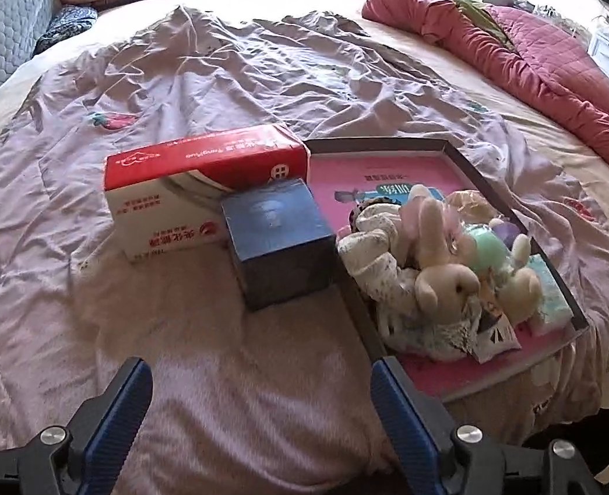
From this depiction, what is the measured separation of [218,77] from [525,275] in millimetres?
555

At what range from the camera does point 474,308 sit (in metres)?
0.266

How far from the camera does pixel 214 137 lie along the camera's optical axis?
31.3cm

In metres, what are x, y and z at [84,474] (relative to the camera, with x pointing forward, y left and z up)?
(0.056, 0.047, -0.050)

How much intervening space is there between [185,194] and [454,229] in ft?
0.696

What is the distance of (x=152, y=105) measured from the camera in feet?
1.698

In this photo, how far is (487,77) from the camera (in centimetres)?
85.4

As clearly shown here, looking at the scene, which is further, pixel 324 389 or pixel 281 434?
pixel 324 389

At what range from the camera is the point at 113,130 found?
464mm

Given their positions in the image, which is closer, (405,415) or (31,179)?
(405,415)

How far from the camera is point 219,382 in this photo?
0.758ft

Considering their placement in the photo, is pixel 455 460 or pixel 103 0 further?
pixel 103 0

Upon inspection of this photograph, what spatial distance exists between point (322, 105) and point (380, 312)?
40.0 centimetres

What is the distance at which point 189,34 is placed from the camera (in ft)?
2.100

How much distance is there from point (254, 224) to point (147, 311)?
4.43 inches

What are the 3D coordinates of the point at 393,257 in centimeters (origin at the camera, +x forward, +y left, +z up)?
(23.8, -6.1, -0.6)

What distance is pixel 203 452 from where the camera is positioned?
0.641ft

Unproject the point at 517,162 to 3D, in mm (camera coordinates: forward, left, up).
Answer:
(483, -339, 136)

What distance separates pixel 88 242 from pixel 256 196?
174 mm

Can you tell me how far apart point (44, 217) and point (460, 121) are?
0.653 metres

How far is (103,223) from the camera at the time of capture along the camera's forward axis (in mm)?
327

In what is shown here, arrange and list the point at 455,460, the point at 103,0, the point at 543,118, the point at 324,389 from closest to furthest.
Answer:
the point at 455,460, the point at 324,389, the point at 543,118, the point at 103,0

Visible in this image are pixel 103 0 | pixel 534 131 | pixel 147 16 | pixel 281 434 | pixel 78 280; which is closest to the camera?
pixel 281 434
